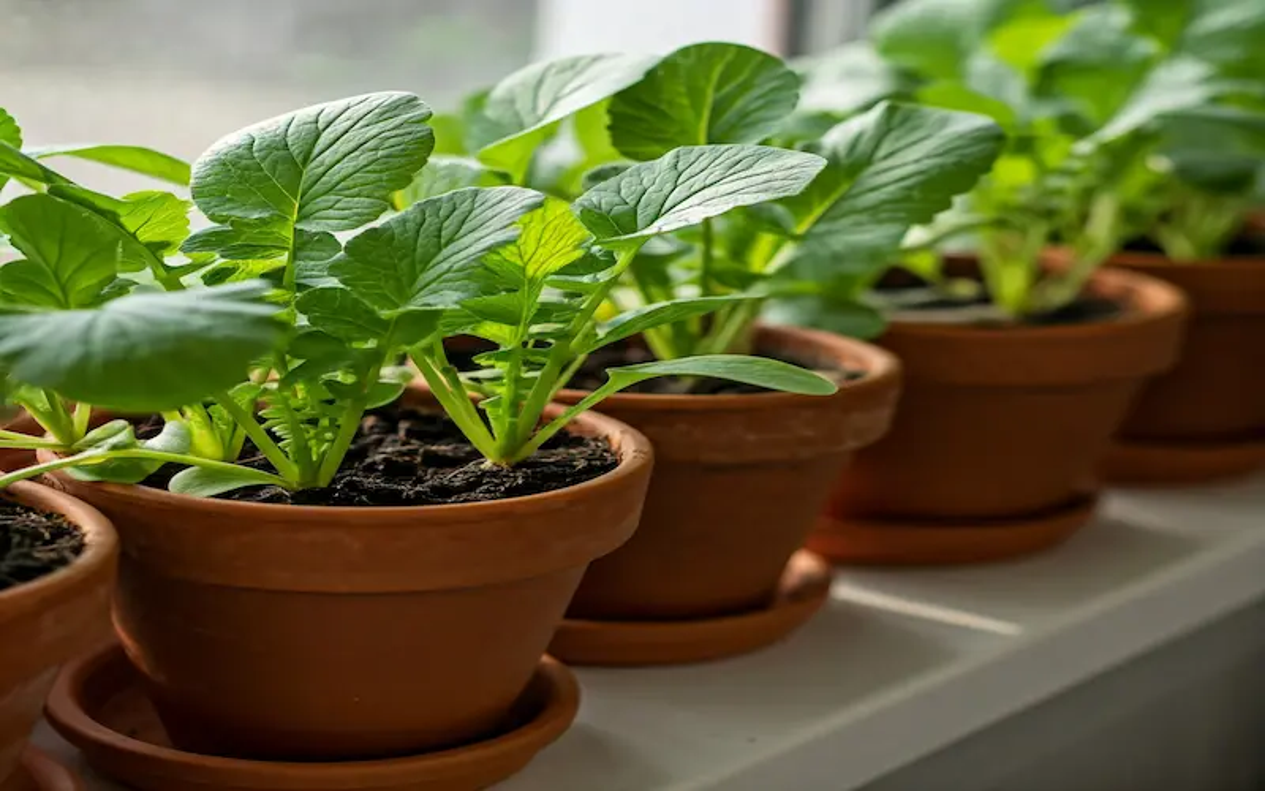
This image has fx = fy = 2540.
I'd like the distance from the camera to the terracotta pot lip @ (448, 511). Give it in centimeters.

67.4cm.

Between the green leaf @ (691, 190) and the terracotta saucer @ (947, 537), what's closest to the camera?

The green leaf.

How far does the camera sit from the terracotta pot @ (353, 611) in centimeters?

68.3cm.

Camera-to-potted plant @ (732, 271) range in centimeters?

85.3cm.

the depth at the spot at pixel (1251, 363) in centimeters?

109.9cm.

